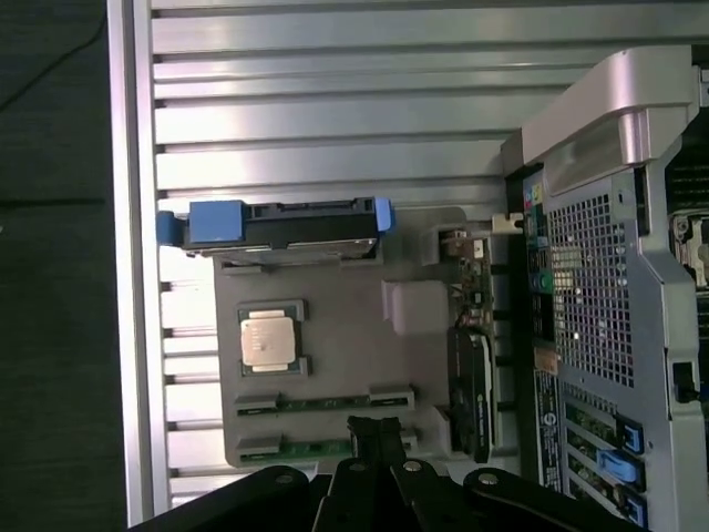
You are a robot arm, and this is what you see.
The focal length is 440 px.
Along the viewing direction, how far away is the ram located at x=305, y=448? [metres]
0.356

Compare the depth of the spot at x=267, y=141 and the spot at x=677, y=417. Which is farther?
spot at x=267, y=141

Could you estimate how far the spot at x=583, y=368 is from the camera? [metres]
0.290

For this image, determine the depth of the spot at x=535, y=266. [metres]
0.350

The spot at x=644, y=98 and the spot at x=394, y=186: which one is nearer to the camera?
spot at x=644, y=98

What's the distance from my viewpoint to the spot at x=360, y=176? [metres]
0.381

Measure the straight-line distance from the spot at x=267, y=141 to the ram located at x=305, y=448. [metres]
0.262

